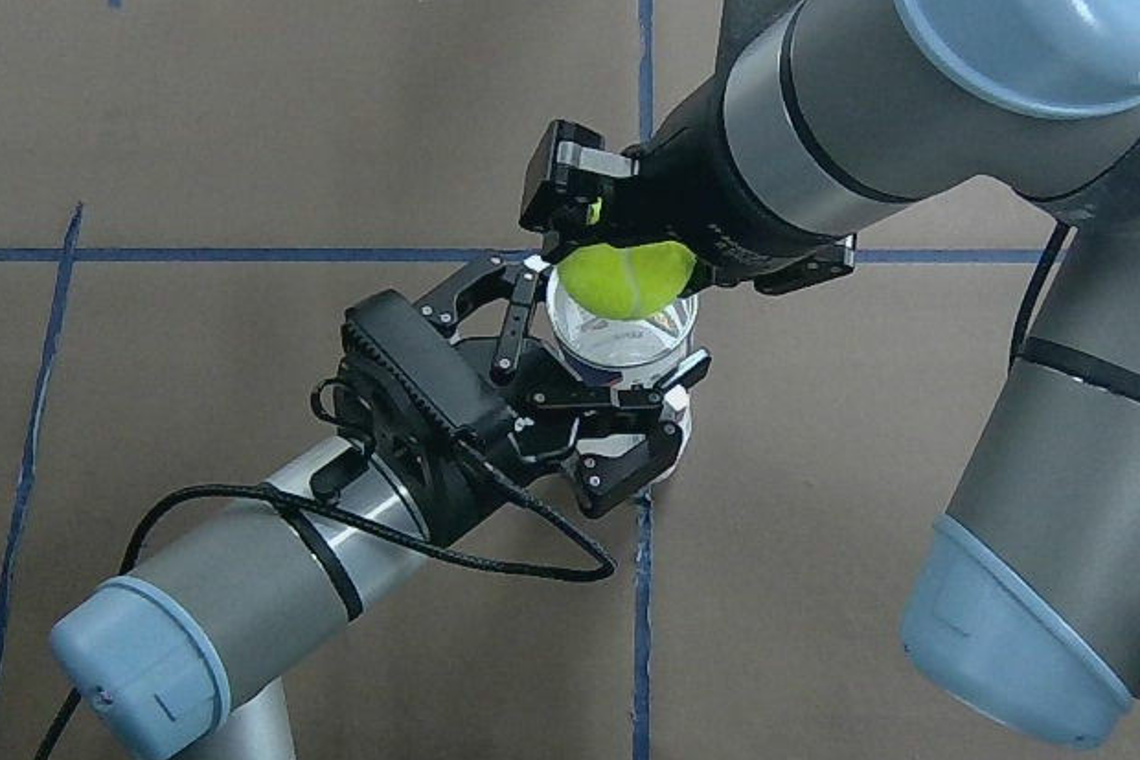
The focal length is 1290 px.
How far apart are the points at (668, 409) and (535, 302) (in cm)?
8.5
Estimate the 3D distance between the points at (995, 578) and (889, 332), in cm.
51.6
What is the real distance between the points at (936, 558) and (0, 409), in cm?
69.6
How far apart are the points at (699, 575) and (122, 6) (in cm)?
61.4
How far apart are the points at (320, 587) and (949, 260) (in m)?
0.519
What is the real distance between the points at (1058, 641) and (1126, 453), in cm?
5.8
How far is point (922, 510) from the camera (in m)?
0.832
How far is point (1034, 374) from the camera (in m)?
0.393
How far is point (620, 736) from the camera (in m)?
0.782
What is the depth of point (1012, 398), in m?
0.399
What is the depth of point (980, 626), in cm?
38.2
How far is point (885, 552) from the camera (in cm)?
82.2
